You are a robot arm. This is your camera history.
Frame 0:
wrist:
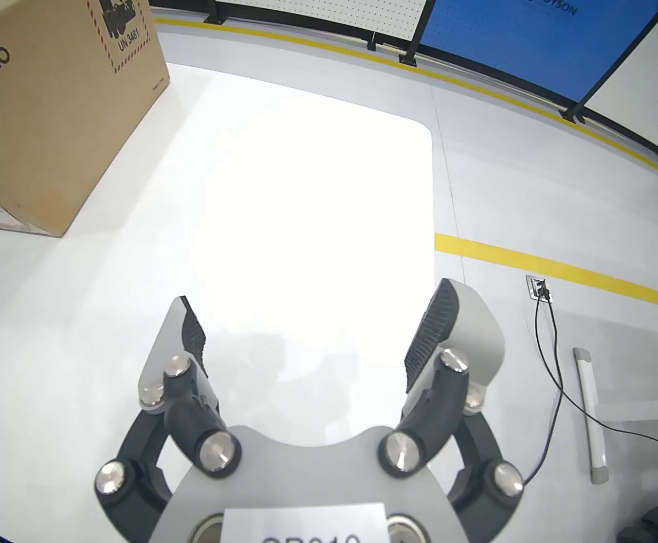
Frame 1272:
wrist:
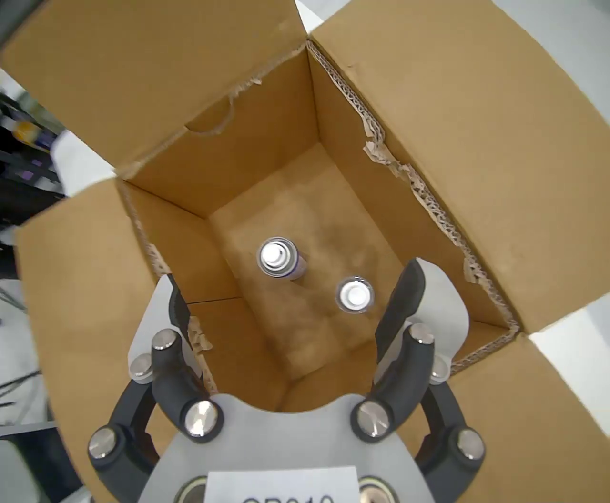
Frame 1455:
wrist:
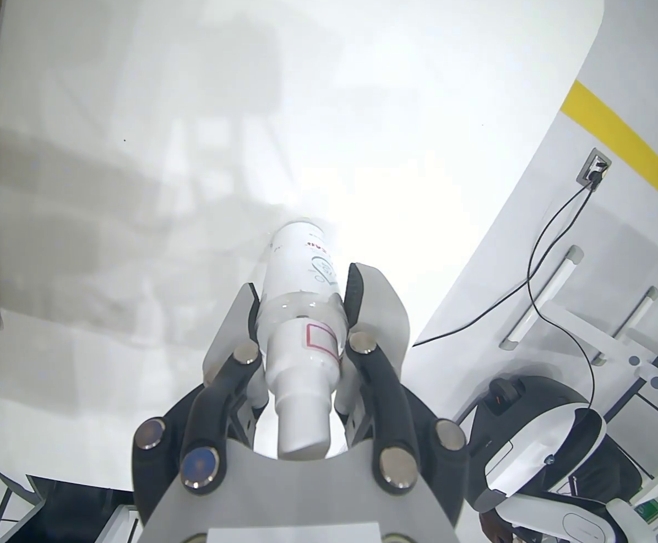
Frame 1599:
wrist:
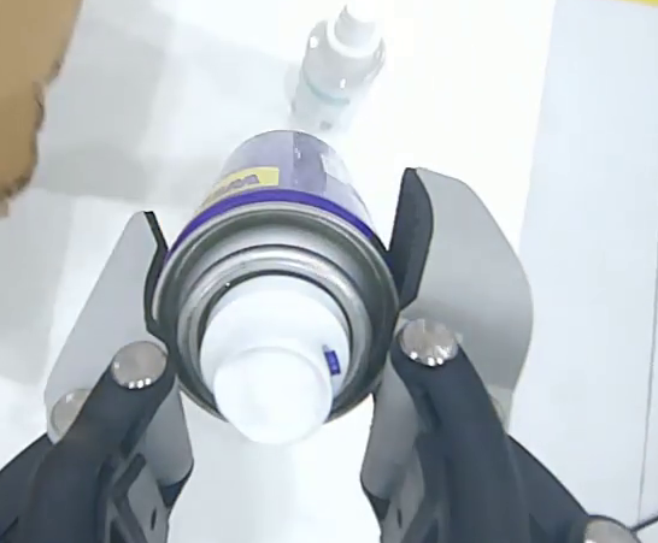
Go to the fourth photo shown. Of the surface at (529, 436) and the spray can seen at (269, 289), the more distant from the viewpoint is the surface at (529, 436).
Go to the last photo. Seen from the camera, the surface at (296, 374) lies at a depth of 9 cm.
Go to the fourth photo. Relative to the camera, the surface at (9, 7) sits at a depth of 17 cm.
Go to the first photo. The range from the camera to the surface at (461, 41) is 169 cm.
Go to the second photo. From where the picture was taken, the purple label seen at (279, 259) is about 24 cm away.
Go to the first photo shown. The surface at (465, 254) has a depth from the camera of 107 cm.
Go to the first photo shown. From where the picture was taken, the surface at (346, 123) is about 38 cm away.
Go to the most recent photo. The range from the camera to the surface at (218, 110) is 36 cm.
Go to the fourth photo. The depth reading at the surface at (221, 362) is 9 cm.
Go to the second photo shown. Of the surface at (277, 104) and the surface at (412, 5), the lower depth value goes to the surface at (412, 5).
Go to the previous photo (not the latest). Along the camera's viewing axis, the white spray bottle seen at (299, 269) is 12 cm out.
